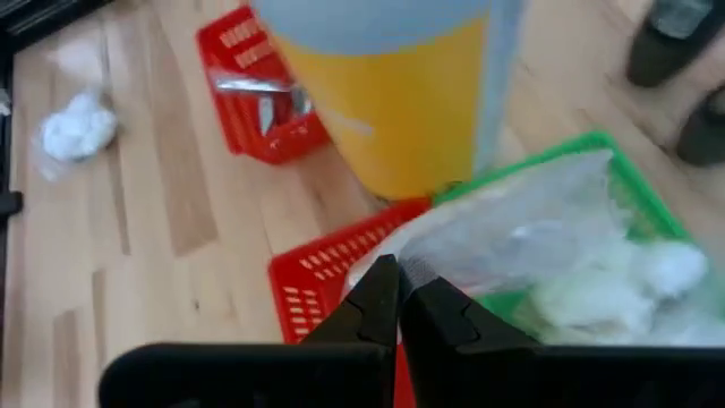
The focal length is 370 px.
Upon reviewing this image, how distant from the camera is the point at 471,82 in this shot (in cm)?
14.2

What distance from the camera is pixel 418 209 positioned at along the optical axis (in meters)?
0.236

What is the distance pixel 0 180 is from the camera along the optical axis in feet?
1.370

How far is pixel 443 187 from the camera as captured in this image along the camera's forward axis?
22.5 cm

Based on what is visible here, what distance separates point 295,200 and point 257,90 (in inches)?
4.18

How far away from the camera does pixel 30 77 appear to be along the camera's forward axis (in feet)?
1.553

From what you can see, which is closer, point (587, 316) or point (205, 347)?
point (205, 347)

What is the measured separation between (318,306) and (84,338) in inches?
8.76

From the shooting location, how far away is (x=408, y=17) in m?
0.105

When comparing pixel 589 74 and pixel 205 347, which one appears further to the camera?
pixel 589 74

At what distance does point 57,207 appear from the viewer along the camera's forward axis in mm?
383

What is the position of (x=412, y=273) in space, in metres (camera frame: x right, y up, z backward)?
(0.012, -0.017, -0.091)

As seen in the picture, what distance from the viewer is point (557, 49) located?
0.310 meters

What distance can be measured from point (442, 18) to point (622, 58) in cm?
27.1

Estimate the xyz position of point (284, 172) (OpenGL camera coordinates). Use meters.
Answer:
(-0.071, 0.029, -0.331)

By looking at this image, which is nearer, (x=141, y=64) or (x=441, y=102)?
(x=441, y=102)

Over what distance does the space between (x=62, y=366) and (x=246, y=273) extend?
184 millimetres

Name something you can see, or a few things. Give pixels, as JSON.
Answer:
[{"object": "clear-wrapped white lumpy packet", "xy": [534, 245]}]
